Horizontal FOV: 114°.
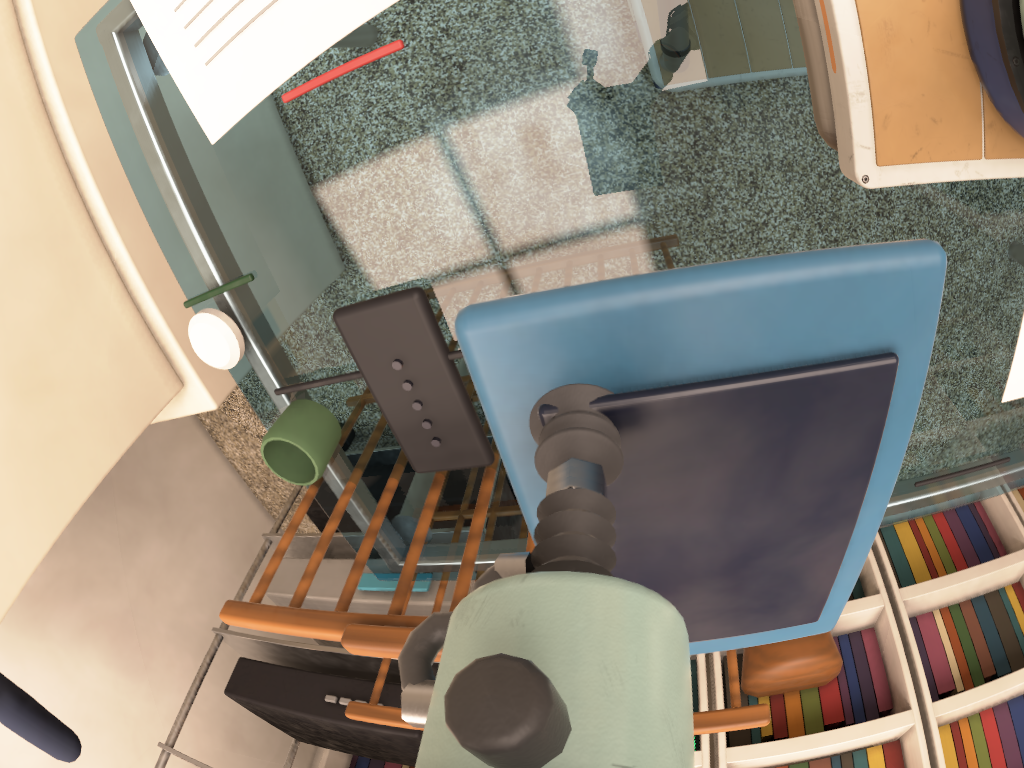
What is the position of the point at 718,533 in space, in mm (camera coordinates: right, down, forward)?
(60, 44, 138)

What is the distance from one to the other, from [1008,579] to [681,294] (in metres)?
2.137

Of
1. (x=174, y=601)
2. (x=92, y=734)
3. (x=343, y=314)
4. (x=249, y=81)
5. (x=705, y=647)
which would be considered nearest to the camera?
(x=705, y=647)

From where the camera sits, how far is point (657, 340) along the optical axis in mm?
108

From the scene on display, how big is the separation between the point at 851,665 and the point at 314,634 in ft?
5.336

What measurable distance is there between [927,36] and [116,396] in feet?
3.493

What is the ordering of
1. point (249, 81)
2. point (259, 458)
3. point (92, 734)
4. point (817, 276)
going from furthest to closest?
point (259, 458), point (92, 734), point (249, 81), point (817, 276)

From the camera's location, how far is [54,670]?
1000 mm

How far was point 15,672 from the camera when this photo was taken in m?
0.862

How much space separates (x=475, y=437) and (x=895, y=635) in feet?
4.912

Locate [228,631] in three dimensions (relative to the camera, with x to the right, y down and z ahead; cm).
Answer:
(-72.7, 63.4, 107.6)

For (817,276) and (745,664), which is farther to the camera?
(745,664)

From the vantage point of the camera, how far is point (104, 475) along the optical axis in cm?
64.7

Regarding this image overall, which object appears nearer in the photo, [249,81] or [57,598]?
[249,81]

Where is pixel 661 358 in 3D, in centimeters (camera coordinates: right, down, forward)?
(3.3, -0.6, 11.0)

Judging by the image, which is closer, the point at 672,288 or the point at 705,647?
the point at 672,288

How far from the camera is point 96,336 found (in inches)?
26.18

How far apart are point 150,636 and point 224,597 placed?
1.398 feet

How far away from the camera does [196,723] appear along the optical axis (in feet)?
4.815

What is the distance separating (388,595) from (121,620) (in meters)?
1.158

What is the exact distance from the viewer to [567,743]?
4.8cm

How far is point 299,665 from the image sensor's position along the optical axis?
1.082m

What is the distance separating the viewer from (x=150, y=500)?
159.2 centimetres
